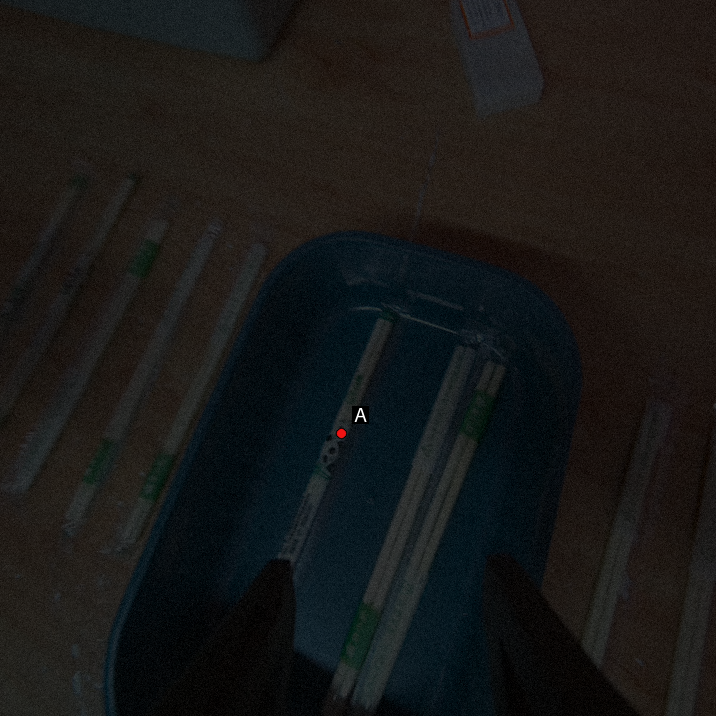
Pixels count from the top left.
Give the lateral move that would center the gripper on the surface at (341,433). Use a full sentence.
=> The side offset from the fingertips to the surface at (341,433) works out to 3.0cm left.
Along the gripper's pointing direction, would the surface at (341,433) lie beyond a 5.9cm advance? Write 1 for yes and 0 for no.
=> 1
